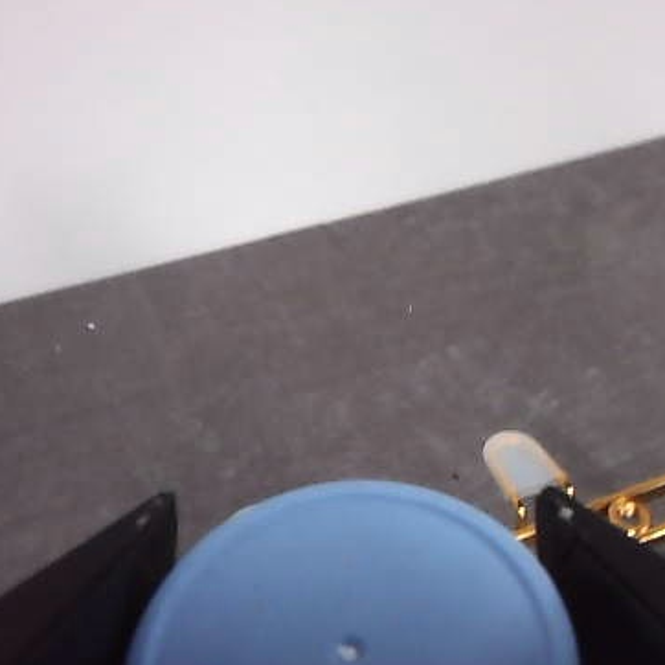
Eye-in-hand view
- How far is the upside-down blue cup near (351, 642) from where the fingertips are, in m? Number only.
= 0.036
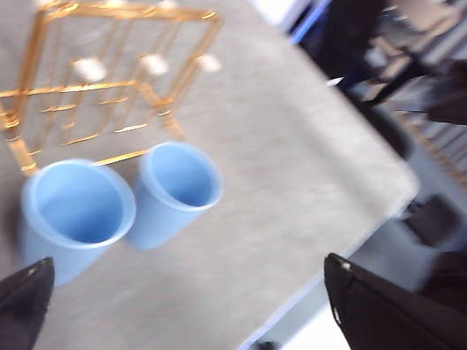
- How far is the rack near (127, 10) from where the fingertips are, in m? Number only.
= 0.339
